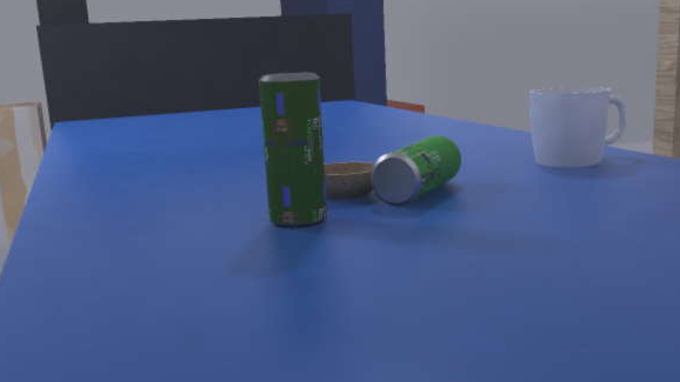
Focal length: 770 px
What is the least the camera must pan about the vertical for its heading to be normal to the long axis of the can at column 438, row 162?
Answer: Approximately 64 deg.
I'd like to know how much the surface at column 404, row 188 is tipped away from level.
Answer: Approximately 90 deg.
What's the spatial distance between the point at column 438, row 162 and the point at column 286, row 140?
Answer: Approximately 18.7 cm.
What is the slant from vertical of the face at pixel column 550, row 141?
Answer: Approximately 7 deg.
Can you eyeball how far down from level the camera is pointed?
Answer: Approximately 11 deg.
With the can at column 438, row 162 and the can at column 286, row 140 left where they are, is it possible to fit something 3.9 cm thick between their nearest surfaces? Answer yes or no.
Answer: Yes.
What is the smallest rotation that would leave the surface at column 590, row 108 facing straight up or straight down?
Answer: Approximately 88 deg.
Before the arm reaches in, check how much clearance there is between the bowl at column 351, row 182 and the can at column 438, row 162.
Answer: Approximately 0.7 cm.
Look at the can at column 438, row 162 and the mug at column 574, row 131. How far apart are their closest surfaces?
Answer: Approximately 13.8 cm.
